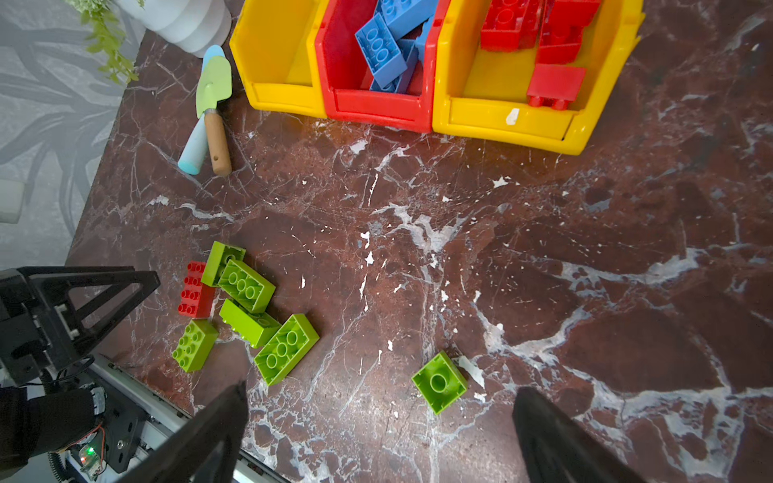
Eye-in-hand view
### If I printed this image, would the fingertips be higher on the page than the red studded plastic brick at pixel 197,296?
No.

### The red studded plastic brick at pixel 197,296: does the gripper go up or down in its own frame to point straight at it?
For pointing at the red studded plastic brick at pixel 197,296, the required vertical shift in the gripper's frame is down.

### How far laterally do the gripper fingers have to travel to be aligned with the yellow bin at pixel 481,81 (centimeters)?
My estimate is 10.8 centimeters right.

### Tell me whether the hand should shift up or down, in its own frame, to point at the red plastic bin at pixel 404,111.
In gripper coordinates, pointing straight at the red plastic bin at pixel 404,111 requires the gripper to move up.

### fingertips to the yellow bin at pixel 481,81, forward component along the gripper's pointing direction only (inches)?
Estimated 9.7 inches.

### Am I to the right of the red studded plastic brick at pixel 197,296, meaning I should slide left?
yes

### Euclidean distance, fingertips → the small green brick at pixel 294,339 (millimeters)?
It's 210 millimeters.

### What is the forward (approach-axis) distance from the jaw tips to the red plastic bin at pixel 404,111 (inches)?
Roughly 8.6 inches.

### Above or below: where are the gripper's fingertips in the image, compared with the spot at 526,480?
In the image, the gripper's fingertips are above the spot at 526,480.

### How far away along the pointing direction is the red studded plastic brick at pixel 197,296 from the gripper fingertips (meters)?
The red studded plastic brick at pixel 197,296 is 0.213 meters ahead.

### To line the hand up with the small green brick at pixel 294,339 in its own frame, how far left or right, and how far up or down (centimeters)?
The alignment correction needed for the small green brick at pixel 294,339 in the gripper's own frame is 8.2 centimeters left and 12.2 centimeters down.

